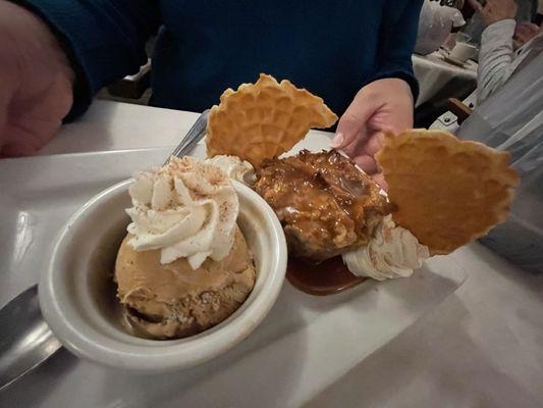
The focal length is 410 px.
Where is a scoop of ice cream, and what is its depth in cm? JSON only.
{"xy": [181, 290], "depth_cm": 19.2}
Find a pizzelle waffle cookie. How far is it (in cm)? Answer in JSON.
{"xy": [446, 187], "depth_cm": 22.7}
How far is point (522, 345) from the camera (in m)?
0.276
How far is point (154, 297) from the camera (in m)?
0.192
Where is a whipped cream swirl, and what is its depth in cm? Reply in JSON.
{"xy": [183, 211], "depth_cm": 19.8}
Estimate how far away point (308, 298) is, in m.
0.249
